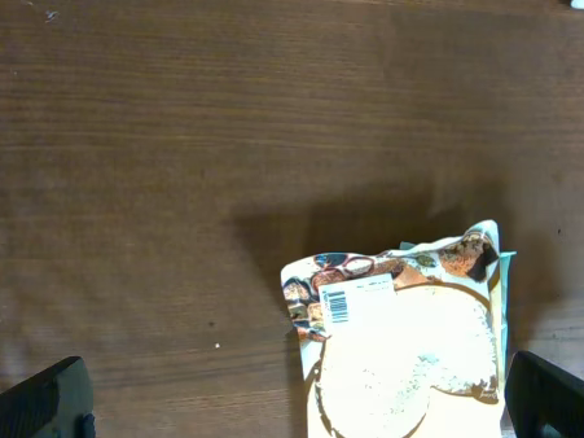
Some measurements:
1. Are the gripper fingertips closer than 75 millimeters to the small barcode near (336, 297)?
No
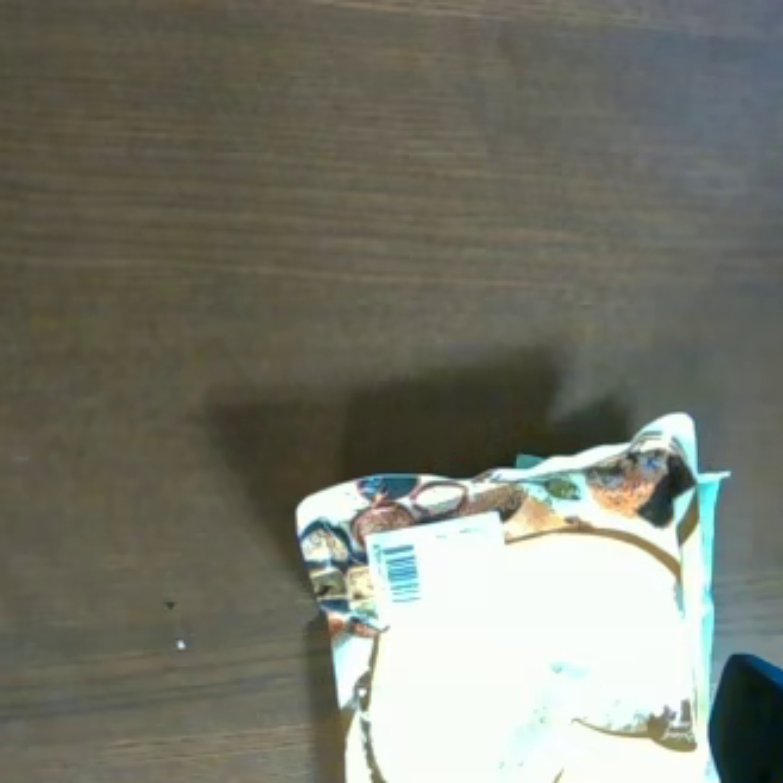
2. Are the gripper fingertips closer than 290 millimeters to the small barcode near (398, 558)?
Yes
